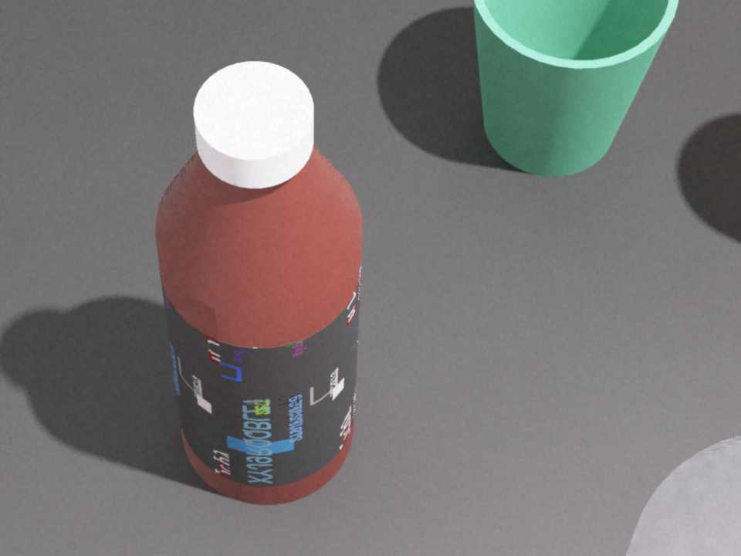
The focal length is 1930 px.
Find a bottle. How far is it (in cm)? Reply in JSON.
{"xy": [261, 291], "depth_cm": 51.5}
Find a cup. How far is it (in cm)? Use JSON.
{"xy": [559, 95], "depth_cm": 64.0}
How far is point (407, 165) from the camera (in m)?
0.697
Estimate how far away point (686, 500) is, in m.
0.412
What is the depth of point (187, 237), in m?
0.514
